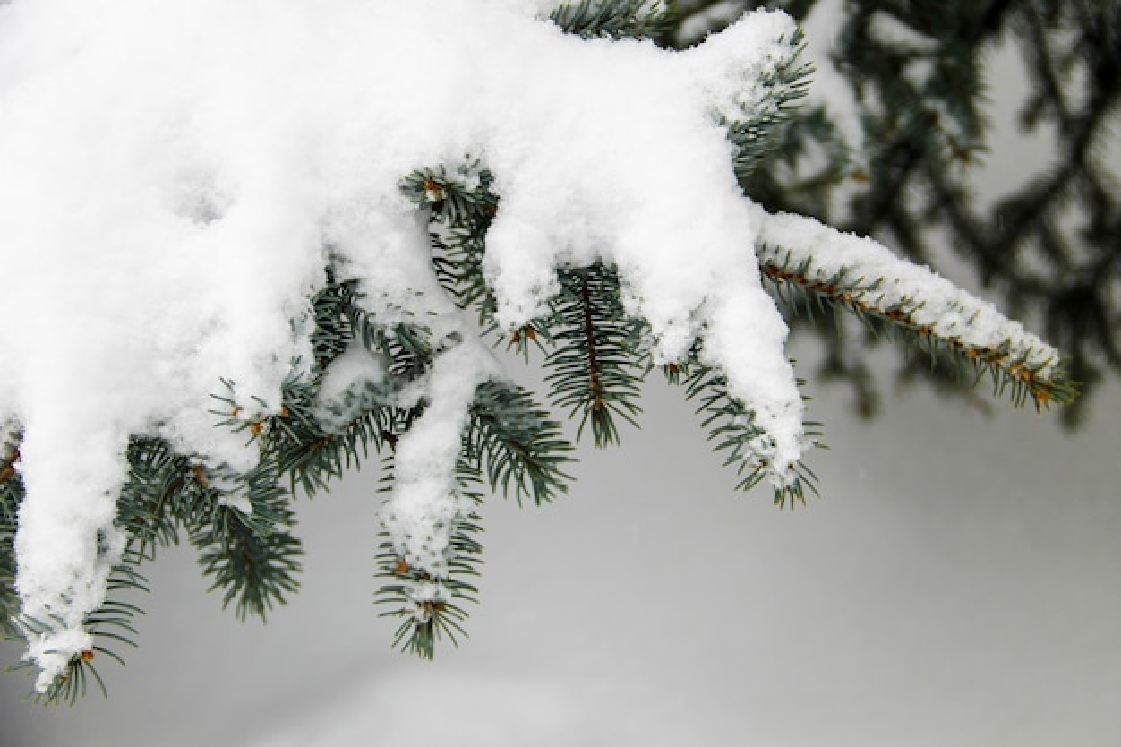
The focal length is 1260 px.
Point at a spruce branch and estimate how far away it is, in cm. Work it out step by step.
Location: (908, 305)
Endpoints: (765, 233), (1077, 387)
Size in the image = √((1077 - 765)² + (387 - 233)²) = 348 px
Actual size ≈ 14.0 cm
Distance from the camera = focal length · actual size / size in the image = 1260 · 14.0 / 348 = 50.7 cm
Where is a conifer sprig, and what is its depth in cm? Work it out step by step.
Location: (928, 337)
Endpoints: (760, 258), (1075, 394)
Size in the image = √((1075 - 760)² + (394 - 258)²) = 343 px
Actual size ≈ 14.0 cm
Distance from the camera = focal length · actual size / size in the image = 1260 · 14.0 / 343 = 51.4 cm
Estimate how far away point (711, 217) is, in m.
0.460
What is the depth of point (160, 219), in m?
0.459
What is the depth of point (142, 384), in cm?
44.3
